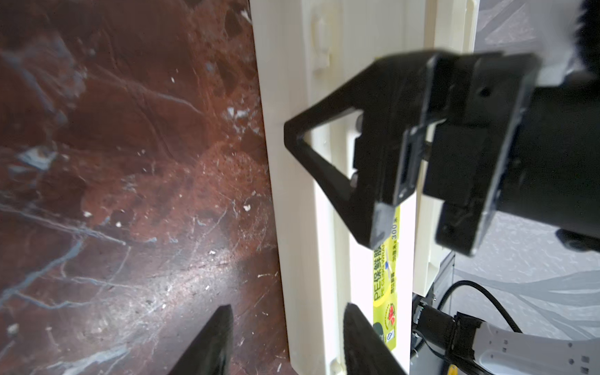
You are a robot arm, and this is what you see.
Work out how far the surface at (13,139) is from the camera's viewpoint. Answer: 3.9 inches.
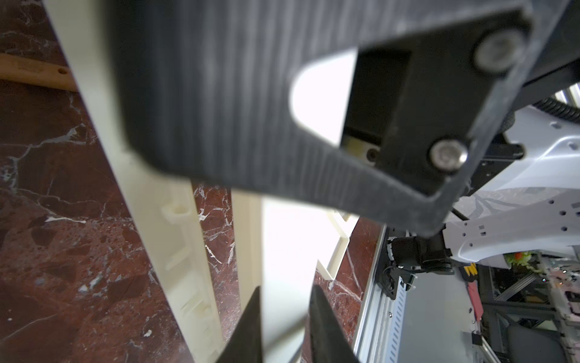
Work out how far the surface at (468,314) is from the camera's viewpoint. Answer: 27.4 inches.
